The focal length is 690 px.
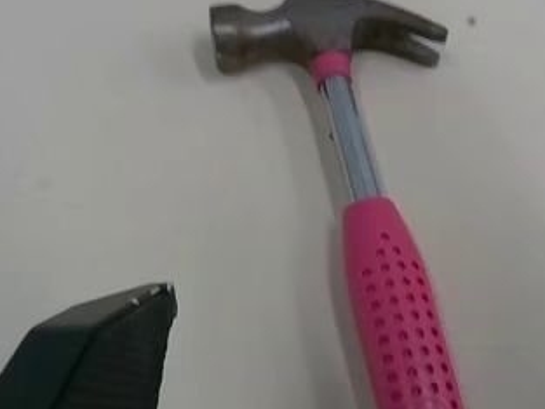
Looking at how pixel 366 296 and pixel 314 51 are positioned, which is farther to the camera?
pixel 314 51

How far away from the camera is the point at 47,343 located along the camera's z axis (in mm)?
74

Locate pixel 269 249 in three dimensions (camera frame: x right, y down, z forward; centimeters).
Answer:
(-0.1, 1.3, 19.9)

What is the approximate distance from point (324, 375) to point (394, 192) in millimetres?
61

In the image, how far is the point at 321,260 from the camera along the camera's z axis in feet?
0.644

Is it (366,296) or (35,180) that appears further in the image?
(35,180)

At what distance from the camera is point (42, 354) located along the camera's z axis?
73mm

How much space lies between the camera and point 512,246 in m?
0.195

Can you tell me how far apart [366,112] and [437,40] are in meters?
0.032

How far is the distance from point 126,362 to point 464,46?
0.187m

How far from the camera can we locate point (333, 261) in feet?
0.641

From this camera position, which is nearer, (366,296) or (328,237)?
(366,296)

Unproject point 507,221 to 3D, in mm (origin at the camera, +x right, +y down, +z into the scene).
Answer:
(70, 5, 199)

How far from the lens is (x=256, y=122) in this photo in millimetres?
223

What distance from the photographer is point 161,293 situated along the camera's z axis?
0.103 m

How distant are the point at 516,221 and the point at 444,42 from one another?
72 mm

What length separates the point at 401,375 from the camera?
0.159 metres

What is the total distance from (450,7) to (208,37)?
8.6 centimetres

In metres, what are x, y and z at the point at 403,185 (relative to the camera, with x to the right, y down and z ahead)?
(0.040, -0.006, 0.209)

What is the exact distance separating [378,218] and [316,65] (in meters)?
0.057

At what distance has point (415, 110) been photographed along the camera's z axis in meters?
0.223
